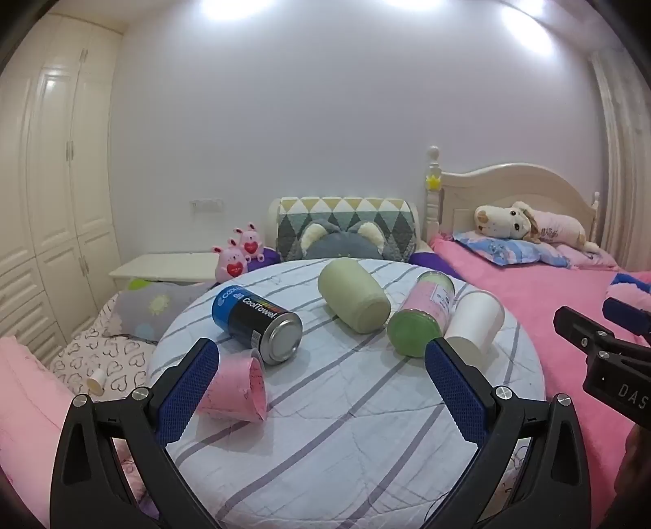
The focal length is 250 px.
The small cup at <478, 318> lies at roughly 23.3 cm from the camera.
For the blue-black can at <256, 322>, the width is 5.9 cm.
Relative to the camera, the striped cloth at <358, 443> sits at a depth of 16.8 cm.
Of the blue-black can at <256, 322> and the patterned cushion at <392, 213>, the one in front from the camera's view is the blue-black can.
